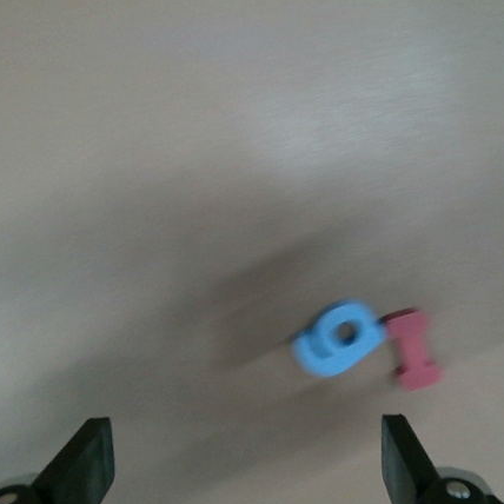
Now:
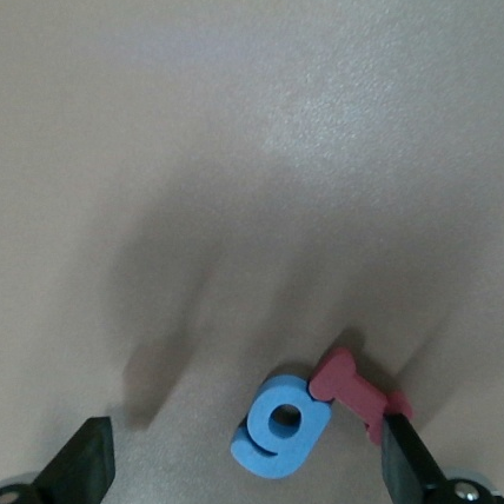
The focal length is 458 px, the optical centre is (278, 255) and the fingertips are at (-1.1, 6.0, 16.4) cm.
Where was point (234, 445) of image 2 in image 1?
[295, 343]
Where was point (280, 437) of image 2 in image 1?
[338, 345]
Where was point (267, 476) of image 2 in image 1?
[317, 373]
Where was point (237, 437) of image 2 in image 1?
[299, 337]
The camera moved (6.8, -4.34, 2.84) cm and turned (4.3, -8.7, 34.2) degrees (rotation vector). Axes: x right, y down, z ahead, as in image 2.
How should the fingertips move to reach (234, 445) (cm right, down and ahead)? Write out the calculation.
Same point in image 1: (295, 343)
Lens distortion: small
Without the rotation = (295, 343) rotated by (-4.3, 8.7, -34.2) degrees = (421, 333)
Parallax in x = 421 − 234 = 187 px
Pixels from centre = 421 − 278 = 143 px
Depth = (focal length × move right − pixels from centre × move ahead) / parallax = (458 × 6.8 − 143 × 2.84) / 187 = (3114.4 − 406.12) / 187 = 2708.28 / 187 = 14.5 cm
Right of the camera = (x − centre x) × depth / focal length = (234 − 278) × 14.5 / 458 = -1.4 cm
Down from the camera = (y − centre y) × depth / focal length = (445 − 255) × 14.5 / 458 = 6.0 cm
Offset = (right, down, depth) − fingertips = (-1.4, 6.0, 14.5) − (-1.1, 6.0, 16.4) = (-0.3, 0.0, -1.9) cm
Between the fingers? yes
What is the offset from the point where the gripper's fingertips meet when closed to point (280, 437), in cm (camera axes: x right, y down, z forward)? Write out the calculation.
Same point in image 1: (338, 345)
Lens distortion: small
Without the rotation = (338, 345) rotated by (-4.3, 8.7, -34.2) degrees = (461, 310)
Parallax in x = 461 − 280 = 181 px
Pixels from centre = 461 − 278 = 183 px
Depth = (focal length × move right − pixels from centre × move ahead) / parallax = (458 × 6.8 − 183 × 2.84) / 181 = (3114.4 − 519.72) / 181 = 2594.68 / 181 = 14.3 cm
Right of the camera = (x − centre x) × depth / focal length = (280 − 278) × 14.3 / 458 = 0.1 cm
Down from the camera = (y − centre y) × depth / focal length = (437 − 255) × 14.3 / 458 = 5.7 cm
Offset = (right, down, depth) − fingertips = (0.1, 5.7, 14.3) − (-1.1, 6.0, 16.4) = (1.2, -0.3, -2.1) cm
Between the fingers? yes
